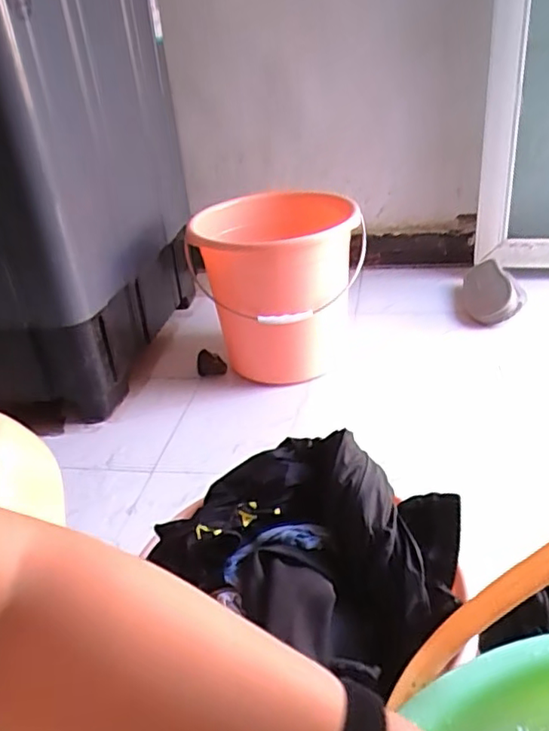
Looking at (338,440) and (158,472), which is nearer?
(338,440)

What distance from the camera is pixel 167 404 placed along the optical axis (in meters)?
1.214

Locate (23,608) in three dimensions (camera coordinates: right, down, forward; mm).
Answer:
(-87, 84, 209)

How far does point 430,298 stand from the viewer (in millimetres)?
1404

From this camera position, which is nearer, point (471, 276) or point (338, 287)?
point (338, 287)

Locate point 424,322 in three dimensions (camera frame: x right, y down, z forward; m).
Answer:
(0.328, -0.093, 1.307)

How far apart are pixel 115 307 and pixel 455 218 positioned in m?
0.855

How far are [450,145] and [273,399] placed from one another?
2.354ft

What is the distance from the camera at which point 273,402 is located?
1172 mm

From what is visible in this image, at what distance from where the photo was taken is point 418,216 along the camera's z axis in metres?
1.506

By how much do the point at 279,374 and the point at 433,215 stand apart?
0.608m

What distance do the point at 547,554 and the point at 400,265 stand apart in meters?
1.279

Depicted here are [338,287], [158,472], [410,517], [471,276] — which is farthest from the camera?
[471,276]

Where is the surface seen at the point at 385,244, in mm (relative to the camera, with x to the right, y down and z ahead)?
(291, -316, 1566)

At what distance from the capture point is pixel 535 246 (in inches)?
53.86

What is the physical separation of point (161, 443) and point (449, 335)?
0.640m

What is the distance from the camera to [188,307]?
1.663m

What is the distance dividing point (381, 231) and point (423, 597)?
1123 mm

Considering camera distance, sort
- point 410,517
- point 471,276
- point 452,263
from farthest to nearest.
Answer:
point 452,263 > point 471,276 > point 410,517

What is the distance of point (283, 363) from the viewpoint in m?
1.211

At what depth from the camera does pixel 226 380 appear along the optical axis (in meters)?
1.282

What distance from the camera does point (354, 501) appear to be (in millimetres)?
617

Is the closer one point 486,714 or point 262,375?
point 486,714
